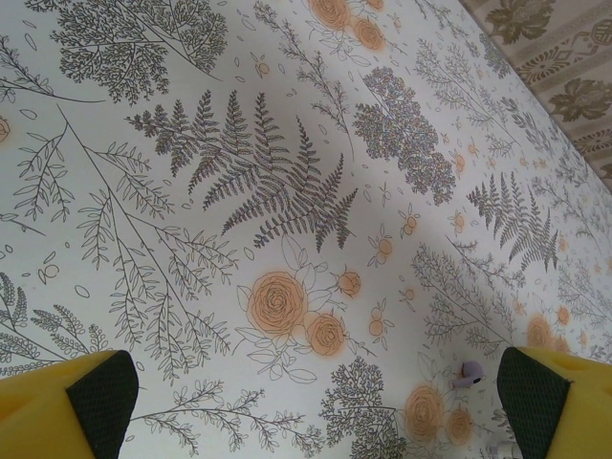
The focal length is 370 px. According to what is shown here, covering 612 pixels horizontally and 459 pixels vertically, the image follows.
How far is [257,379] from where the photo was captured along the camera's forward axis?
0.220m

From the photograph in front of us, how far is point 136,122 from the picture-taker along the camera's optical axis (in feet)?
0.684

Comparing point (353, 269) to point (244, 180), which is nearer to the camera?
point (244, 180)

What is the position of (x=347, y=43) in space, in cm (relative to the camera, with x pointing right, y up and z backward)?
(3.1, 15.3, -30.3)

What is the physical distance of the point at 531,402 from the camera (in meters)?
0.082

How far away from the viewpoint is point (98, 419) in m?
0.079

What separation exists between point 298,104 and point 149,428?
220mm

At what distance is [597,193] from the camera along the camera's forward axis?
49.4 centimetres

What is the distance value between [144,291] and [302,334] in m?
0.100

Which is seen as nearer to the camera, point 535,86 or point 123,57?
point 123,57

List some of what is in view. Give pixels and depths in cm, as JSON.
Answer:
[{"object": "small lavender earbud", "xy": [467, 375], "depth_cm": 30.3}]

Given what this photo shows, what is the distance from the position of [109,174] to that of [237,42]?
125 millimetres

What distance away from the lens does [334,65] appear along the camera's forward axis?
292 millimetres

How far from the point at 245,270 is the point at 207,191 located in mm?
52

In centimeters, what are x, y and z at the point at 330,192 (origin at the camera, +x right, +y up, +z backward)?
(1.5, 2.7, -26.9)

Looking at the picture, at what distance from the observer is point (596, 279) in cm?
45.3

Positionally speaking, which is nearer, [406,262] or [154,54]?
[154,54]

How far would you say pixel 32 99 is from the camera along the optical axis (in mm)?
185
